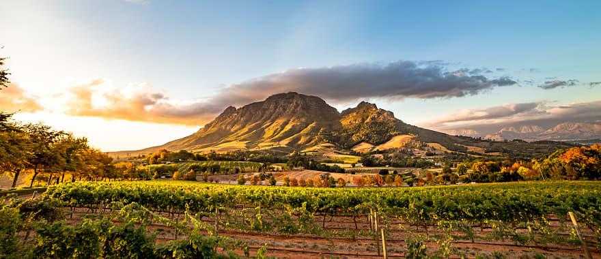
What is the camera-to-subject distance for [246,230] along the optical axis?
72.8ft

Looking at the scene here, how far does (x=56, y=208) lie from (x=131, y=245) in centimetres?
700

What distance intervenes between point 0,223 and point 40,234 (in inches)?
70.1

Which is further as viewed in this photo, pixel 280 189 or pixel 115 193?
pixel 280 189

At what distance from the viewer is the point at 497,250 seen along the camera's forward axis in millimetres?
17297

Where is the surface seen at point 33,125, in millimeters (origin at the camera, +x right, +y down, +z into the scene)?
(-55437, -779, 53250)

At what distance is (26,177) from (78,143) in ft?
48.7

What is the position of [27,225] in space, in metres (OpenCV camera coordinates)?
(-10.28, 3.64, 9.68)

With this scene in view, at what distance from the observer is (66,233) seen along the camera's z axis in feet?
28.7

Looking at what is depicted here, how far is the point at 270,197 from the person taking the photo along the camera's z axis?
2773cm

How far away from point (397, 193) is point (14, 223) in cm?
3275

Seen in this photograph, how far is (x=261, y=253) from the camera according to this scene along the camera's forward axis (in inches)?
326

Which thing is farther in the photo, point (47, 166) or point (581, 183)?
point (581, 183)

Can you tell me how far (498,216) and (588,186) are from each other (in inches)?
1845

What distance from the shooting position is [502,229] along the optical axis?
60.1 feet

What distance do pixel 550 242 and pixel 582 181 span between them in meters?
62.7

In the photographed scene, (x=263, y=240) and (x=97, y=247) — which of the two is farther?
(x=263, y=240)

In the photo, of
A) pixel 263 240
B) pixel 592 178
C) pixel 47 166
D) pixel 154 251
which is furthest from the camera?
pixel 592 178

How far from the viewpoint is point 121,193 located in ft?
84.4

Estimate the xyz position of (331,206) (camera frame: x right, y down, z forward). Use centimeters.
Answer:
(297, 741, 2455)

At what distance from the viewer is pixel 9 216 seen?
956 cm

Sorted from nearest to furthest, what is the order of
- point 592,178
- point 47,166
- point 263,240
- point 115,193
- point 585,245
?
point 585,245
point 263,240
point 115,193
point 47,166
point 592,178

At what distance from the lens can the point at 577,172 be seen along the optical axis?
73.2 metres
